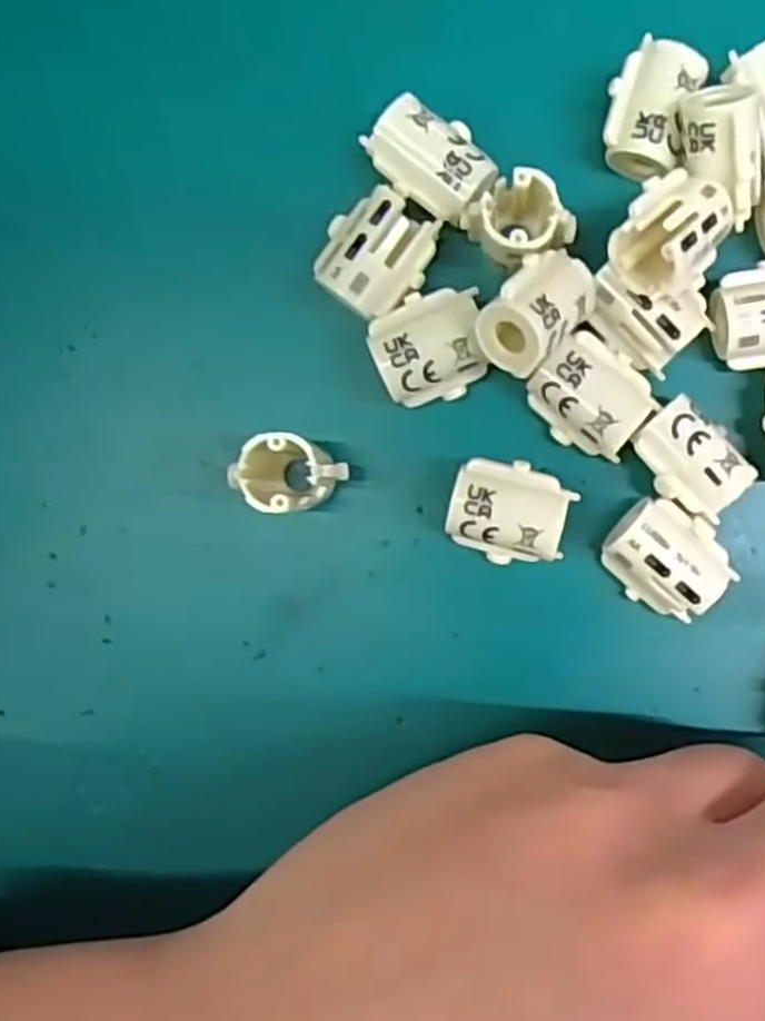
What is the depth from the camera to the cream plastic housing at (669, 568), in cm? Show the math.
Opposite edges: (620, 519), (715, 604)
Physical span across the line of sight ≈ 2.5 cm
Span in pixels = √((715 - 620)² + (604 - 519)²) = 127 px
Focal length ≈ 870 px
Distance = focal length · physical span / span in pixels = 870 · 2.5 / 127 = 17.1 cm
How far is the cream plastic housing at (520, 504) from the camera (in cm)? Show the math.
Opposite edges: (450, 498), (579, 498)
Physical span across the line of sight ≈ 2.5 cm
Span in pixels = 579 - 450 = 129 px
Distance = focal length · physical span / span in pixels = 870 · 2.5 / 129 = 16.9 cm
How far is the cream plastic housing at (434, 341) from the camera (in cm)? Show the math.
Opposite edges: (366, 339), (476, 319)
Physical span across the line of sight ≈ 2.1 cm
Span in pixels = √((476 - 366)² + (339 - 319)²) = 112 px
Distance = focal length · physical span / span in pixels = 870 · 2.1 / 112 = 16.3 cm
